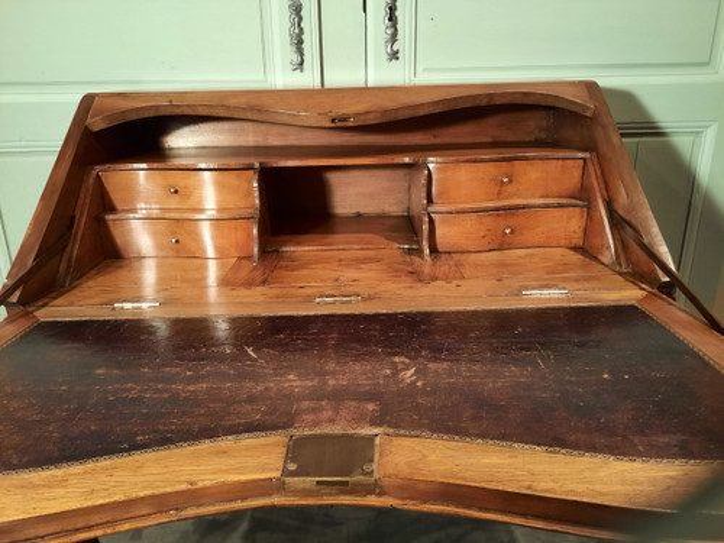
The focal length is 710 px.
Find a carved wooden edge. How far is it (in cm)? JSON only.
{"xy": [336, 103], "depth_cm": 101.3}
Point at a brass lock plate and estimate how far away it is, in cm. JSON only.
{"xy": [330, 465], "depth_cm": 63.6}
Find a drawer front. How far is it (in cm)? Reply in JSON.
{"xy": [508, 229], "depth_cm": 101.6}
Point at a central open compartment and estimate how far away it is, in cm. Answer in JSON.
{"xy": [342, 207], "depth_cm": 118.1}
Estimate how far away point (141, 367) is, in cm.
75.1
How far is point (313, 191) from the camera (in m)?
1.18
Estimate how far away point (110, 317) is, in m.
0.85
